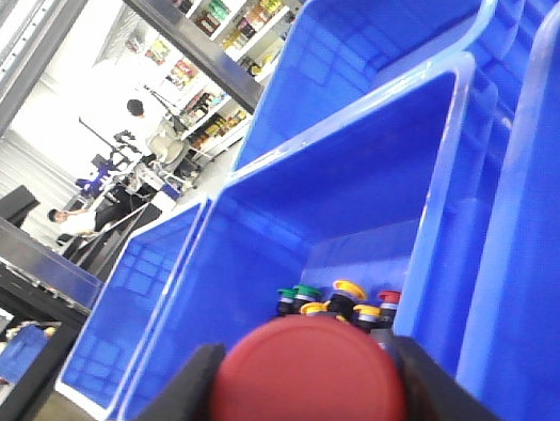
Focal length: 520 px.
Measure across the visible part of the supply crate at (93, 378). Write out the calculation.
Physical size ≈ 32.4 cm
Edge pixels: (82, 406), (165, 220)
Size in the image = √((165 − 82)² + (406 − 220)²) = 204 px
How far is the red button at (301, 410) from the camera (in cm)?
9.4
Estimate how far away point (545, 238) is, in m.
0.266
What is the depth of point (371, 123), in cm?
45.5
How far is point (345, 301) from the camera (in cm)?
55.7
